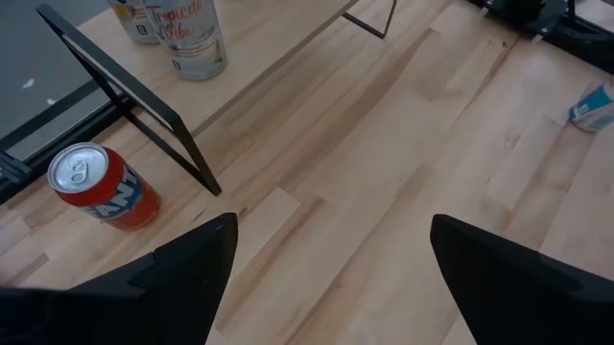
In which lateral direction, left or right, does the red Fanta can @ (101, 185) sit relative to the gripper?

Left.

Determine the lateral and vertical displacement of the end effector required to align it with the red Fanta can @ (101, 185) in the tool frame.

Left: 20.7 centimetres and down: 5.3 centimetres.

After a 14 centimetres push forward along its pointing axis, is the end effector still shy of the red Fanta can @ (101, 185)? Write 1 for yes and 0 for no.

1

